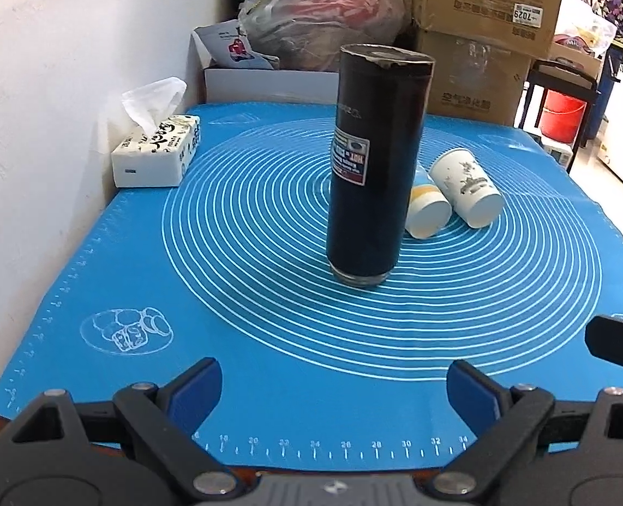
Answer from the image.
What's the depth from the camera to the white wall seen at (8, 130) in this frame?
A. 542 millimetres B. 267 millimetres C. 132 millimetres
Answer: B.
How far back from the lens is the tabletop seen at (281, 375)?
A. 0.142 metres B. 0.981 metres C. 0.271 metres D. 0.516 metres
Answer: C.
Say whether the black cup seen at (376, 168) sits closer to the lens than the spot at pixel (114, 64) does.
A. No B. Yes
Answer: B.
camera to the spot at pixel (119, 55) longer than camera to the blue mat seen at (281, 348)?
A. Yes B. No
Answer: A.
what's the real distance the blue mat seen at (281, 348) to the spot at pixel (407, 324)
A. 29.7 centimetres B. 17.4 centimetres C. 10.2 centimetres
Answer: C.
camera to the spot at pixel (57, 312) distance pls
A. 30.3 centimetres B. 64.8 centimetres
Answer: A.
